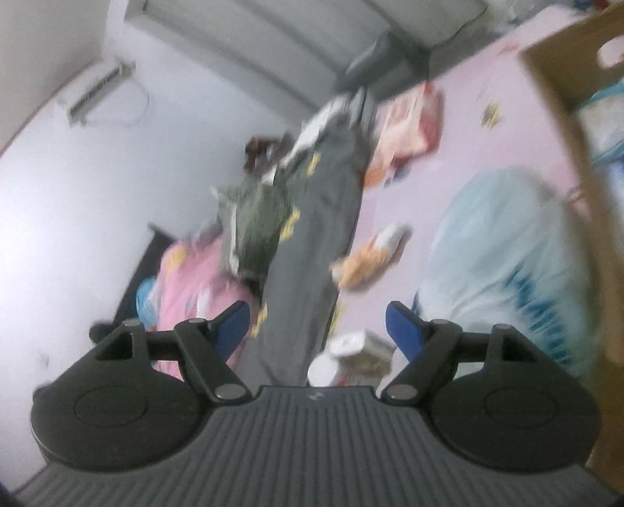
How far away from the viewer does the surface at [118, 311] sit? Tell me briefly.
=> Estimated at 7 feet.
In this picture, how far from the camera is the surface at [93, 167]? Tell me briefly.
=> About 7 feet.
depth from camera for the surface at [224, 141]
Answer in a sentence.
=> It's 10 feet away.
The surface at [253, 159] is how far from the camera? Tell me briefly.
=> 10 feet from the camera.
Where along the depth axis is the surface at [115, 159], counting from the camera? Tell me briefly.
=> 8 feet, roughly.
